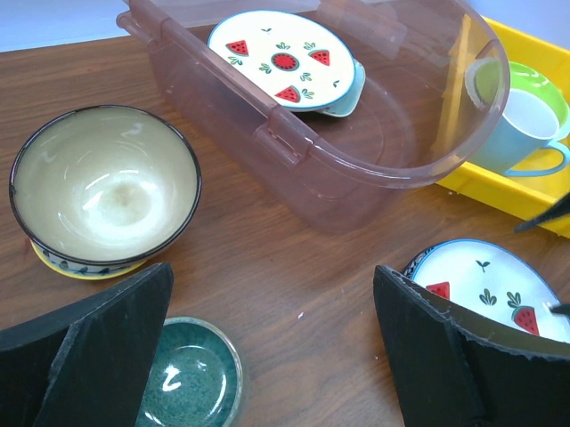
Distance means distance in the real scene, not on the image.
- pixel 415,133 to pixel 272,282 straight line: 32cm
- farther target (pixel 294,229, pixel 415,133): pixel 415,133
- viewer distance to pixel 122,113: 28cm
